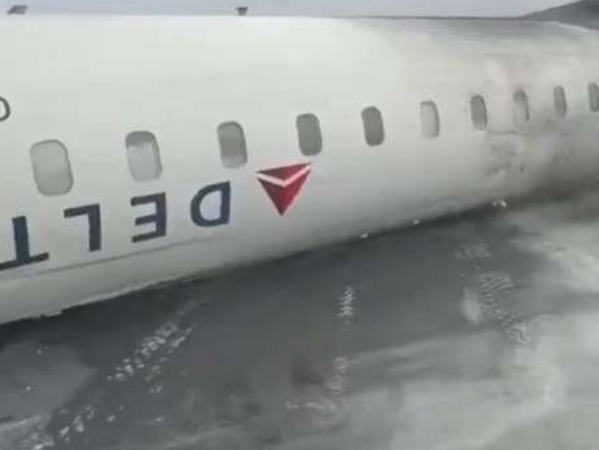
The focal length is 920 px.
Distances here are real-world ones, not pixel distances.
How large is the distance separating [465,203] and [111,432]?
501 cm

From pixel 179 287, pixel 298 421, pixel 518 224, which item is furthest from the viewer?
pixel 518 224

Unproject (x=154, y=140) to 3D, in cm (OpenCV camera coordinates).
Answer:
(-108, -64, 699)

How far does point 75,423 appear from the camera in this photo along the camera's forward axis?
19.0ft

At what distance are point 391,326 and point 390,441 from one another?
1909 mm

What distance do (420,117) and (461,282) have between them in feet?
5.54

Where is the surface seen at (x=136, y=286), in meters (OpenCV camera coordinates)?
(-1.27, 0.48, 7.34)

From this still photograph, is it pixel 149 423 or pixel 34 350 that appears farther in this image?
pixel 34 350

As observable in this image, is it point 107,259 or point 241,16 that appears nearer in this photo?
point 107,259

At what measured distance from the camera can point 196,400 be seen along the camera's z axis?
5.97m

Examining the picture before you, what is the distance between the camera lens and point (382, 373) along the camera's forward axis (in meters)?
6.14

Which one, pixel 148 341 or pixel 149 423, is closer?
pixel 149 423

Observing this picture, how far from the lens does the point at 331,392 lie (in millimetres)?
5913

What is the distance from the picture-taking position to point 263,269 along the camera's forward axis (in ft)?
28.3

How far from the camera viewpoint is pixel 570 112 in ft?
33.5

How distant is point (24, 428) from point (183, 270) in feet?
6.77

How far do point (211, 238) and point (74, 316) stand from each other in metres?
1.26

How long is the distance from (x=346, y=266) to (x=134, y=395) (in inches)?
118

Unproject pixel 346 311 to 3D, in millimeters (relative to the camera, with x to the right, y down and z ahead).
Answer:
(386, 700, 7437)

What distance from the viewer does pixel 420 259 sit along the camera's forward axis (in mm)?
8701

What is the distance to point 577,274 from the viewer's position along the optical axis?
795 centimetres

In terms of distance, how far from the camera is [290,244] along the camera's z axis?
8.15 m

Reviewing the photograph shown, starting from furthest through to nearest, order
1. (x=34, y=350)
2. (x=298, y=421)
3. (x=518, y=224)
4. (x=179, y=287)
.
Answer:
(x=518, y=224) → (x=179, y=287) → (x=34, y=350) → (x=298, y=421)
